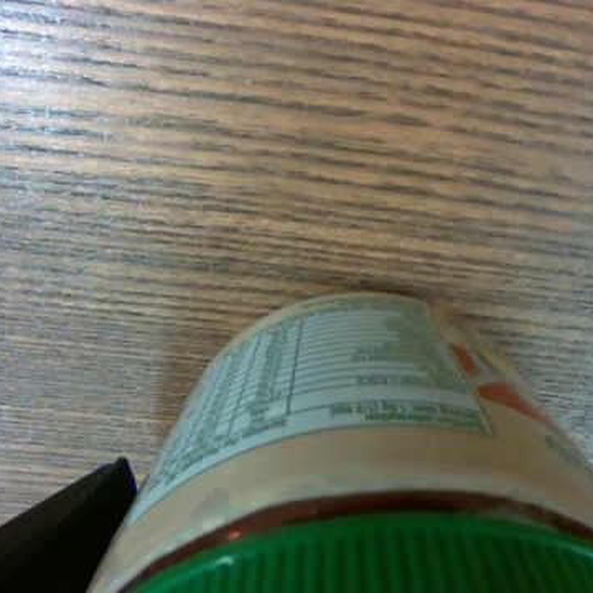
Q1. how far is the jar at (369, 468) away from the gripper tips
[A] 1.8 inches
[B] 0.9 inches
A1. [A]

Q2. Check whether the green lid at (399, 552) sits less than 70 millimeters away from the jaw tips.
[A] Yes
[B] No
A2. [A]

